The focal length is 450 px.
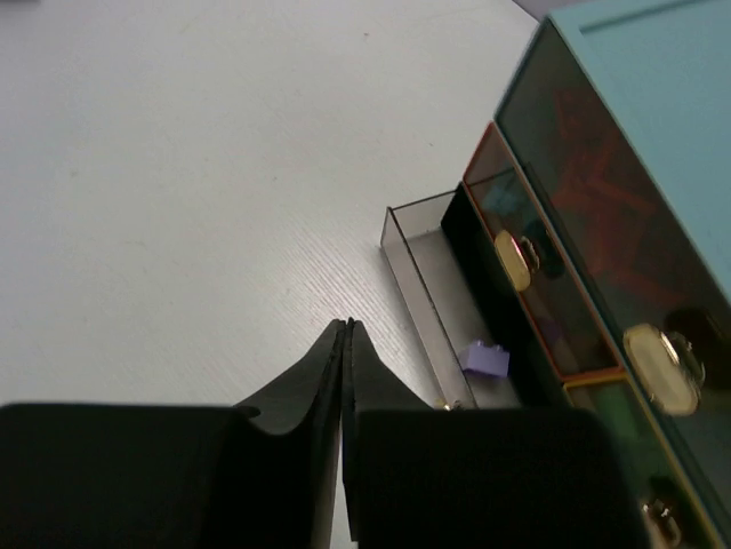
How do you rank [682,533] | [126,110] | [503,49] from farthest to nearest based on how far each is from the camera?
[503,49] → [126,110] → [682,533]

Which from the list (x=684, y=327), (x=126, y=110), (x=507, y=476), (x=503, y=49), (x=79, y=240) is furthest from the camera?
(x=503, y=49)

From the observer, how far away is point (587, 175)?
21.6cm

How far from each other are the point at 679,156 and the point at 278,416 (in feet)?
0.639

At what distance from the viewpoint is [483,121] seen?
46.2 centimetres

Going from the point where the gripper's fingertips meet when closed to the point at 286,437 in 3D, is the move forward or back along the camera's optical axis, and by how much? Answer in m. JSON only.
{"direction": "back", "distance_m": 0.106}

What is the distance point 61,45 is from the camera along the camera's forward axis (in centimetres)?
46.0

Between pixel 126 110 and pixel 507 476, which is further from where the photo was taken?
pixel 126 110

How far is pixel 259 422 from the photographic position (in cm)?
6.9

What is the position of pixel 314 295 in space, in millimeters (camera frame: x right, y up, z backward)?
(-45, -13, -395)

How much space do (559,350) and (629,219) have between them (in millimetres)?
124

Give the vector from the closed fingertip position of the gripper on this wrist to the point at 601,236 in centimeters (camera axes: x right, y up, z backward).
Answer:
(12.5, 3.9, -7.4)

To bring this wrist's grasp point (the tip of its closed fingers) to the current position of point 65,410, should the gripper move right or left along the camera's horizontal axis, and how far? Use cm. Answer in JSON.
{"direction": "left", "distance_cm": 1.7}

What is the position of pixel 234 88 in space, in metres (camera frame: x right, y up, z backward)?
(-0.135, 0.197, -0.456)

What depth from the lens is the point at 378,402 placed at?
8.2cm

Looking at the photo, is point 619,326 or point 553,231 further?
point 553,231

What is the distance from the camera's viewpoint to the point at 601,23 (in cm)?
20.0

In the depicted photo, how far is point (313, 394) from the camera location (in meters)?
0.086

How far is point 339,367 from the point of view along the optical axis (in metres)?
0.104

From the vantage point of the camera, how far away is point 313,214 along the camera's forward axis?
16.47 inches

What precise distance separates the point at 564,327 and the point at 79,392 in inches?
14.57

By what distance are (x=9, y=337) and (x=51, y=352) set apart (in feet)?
0.126

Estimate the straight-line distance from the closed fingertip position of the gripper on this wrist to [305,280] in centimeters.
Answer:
25.4

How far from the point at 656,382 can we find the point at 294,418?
196mm

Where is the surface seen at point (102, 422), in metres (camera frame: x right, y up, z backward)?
(-0.020, -0.010, -0.033)

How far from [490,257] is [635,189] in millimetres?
169
